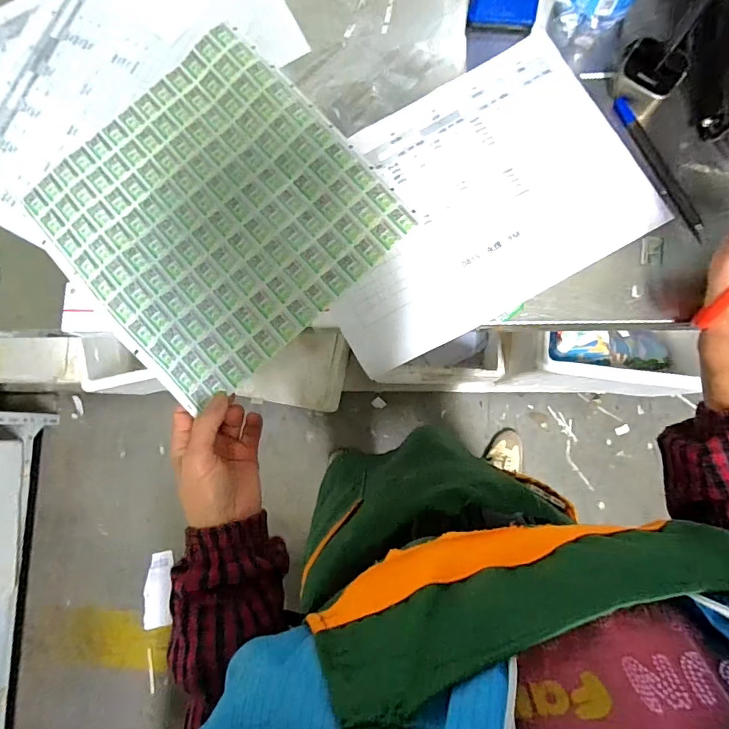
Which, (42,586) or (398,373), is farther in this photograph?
(42,586)

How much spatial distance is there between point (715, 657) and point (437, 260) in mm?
308

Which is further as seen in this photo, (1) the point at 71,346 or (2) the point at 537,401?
(2) the point at 537,401

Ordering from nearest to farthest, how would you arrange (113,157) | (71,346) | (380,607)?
(380,607), (113,157), (71,346)

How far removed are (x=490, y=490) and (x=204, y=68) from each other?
0.482m

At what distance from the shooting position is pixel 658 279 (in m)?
0.373

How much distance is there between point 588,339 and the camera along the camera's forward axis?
859mm

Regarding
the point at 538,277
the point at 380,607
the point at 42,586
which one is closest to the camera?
the point at 380,607

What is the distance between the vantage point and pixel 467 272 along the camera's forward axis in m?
0.385

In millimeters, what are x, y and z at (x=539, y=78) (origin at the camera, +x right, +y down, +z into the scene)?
(160, -261, 403)

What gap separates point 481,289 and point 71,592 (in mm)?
1454

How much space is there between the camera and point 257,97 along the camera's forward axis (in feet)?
1.358

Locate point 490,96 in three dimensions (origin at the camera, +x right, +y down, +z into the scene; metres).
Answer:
(0.115, -0.245, 0.403)

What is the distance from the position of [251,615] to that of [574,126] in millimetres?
496

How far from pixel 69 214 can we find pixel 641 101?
0.530 meters

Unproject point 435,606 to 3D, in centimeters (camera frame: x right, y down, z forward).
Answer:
(3.8, 12.8, 23.4)

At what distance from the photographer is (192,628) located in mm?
339

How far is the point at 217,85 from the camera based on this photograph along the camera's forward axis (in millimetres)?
422

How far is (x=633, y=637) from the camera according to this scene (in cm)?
19.9

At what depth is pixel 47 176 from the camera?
0.422m

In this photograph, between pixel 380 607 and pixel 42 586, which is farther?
pixel 42 586

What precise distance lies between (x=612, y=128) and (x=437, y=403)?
1006 millimetres

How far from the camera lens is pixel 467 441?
4.381 ft
